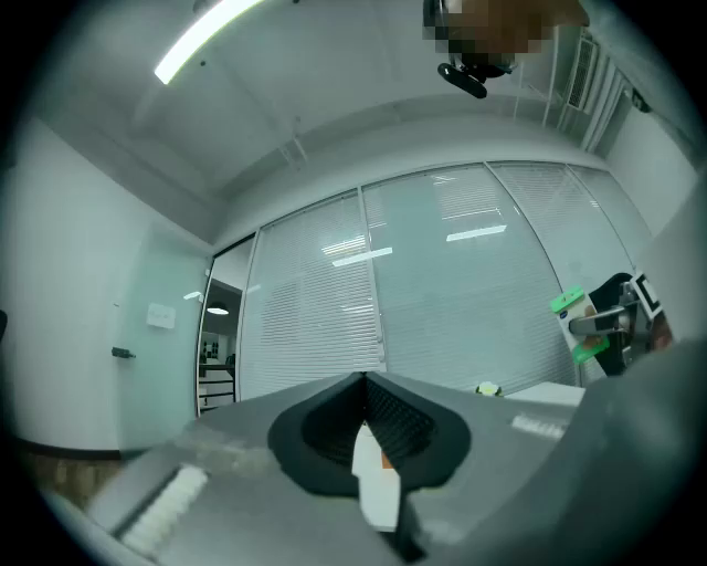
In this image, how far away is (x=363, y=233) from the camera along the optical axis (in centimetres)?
104.8

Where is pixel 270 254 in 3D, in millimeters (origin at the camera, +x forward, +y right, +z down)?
(1300, -717, -237)

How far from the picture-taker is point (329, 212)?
48.83 inches

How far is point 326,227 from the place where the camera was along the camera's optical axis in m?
1.194

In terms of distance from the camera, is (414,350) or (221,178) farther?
(221,178)

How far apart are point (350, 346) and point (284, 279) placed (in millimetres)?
683

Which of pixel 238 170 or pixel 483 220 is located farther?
pixel 238 170

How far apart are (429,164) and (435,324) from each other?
1.181 metres

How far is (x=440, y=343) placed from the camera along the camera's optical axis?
0.719 m

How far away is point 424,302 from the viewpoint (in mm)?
803

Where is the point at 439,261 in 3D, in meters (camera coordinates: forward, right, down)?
(0.842, 0.452, -0.117)

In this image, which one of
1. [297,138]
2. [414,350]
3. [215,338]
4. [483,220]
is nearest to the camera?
[414,350]

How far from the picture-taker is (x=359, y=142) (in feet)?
4.764

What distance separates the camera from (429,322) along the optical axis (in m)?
0.766

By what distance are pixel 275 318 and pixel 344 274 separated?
22.26 inches

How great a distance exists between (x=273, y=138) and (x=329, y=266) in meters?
1.665

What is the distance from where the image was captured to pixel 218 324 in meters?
3.352

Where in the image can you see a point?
(363,381)
